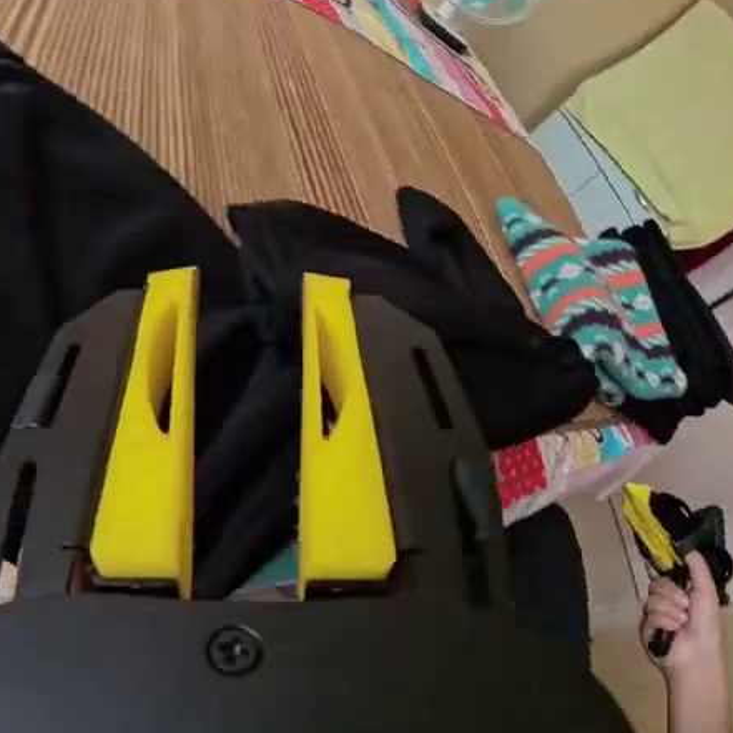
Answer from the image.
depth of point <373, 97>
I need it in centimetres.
Point <373, 97> sits about 79.4 cm away.
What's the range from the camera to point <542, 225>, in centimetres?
It's roughly 88.4 cm from the lens.
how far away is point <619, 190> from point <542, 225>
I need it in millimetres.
roughly 1839 mm
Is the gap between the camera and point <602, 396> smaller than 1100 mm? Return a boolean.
True
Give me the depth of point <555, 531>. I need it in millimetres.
Roughly 637 mm.
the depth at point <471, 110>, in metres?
Around 1.223 m.
